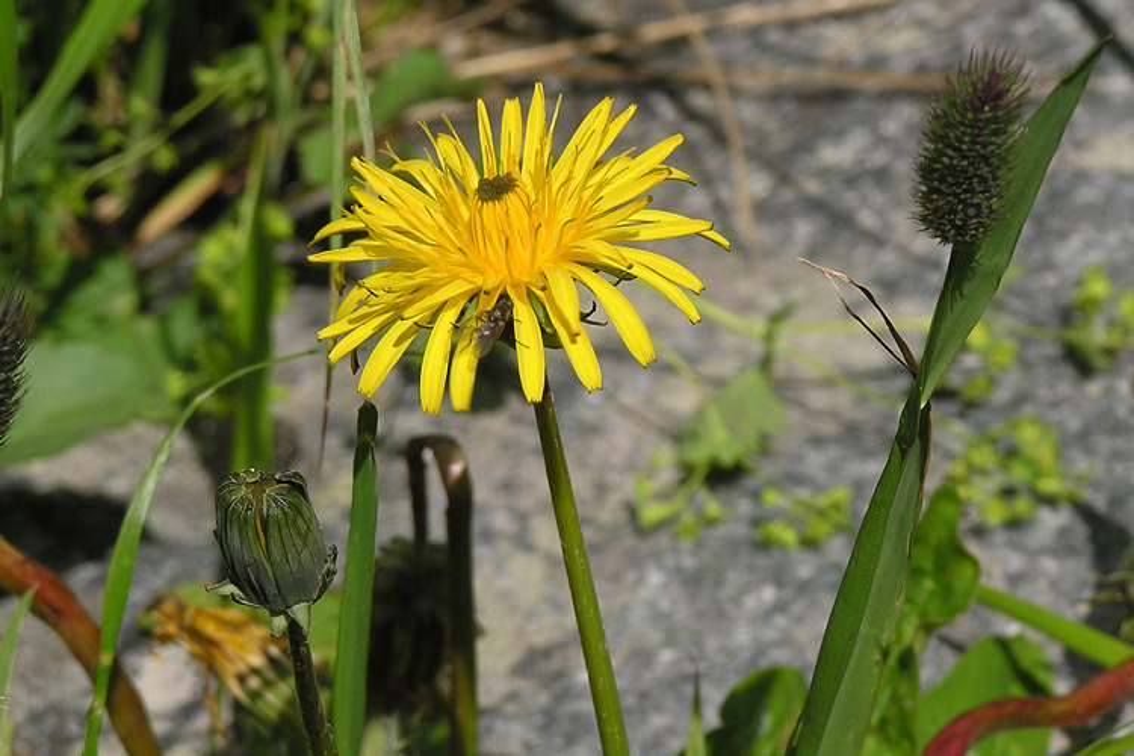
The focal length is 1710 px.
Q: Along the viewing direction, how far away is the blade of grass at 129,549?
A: Roughly 0.185 meters from the viewpoint.
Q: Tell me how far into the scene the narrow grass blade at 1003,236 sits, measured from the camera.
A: The depth is 0.160 meters.
